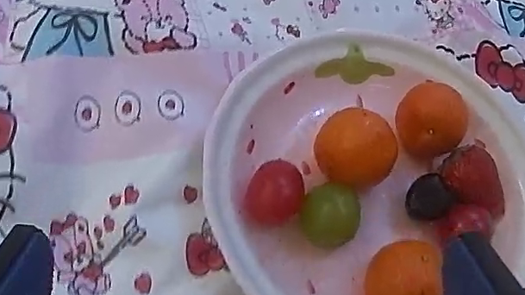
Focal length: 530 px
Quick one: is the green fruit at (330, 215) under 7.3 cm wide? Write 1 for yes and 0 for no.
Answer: 1
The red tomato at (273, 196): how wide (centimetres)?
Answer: 2.8
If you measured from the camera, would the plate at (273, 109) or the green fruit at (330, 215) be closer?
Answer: green fruit
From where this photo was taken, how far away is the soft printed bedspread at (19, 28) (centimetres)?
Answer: 28.6
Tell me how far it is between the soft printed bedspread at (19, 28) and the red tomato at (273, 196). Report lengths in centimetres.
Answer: 17.1
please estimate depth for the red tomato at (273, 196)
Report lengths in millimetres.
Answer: 252
